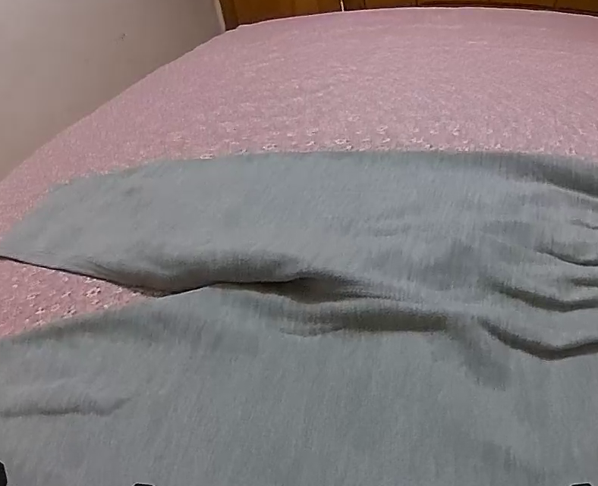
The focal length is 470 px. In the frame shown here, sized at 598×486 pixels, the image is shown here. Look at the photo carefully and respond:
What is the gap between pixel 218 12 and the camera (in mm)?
2747

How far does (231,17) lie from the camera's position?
2.723 metres

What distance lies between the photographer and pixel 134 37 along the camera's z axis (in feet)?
6.631

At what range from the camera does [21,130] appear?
1406 mm
